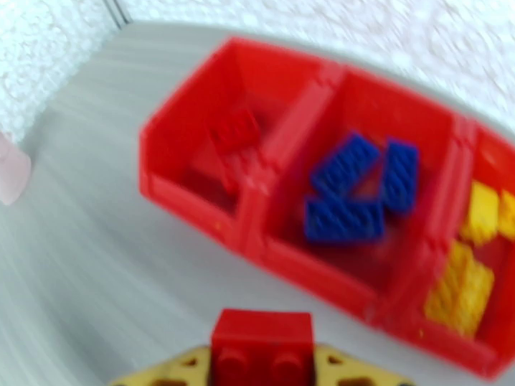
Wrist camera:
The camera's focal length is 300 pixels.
> Suppose a detector swapped the horizontal pixel positions of the yellow brick @ x=513, y=211 and the small blue brick @ x=333, y=221, with x growing rightward. Would the x-value it gives the yellow brick @ x=513, y=211 be too small or too large?
too small
> From the camera's view, would pushing the small blue brick @ x=333, y=221 on its right side make it slide toward the yellow brick @ x=513, y=211?
no
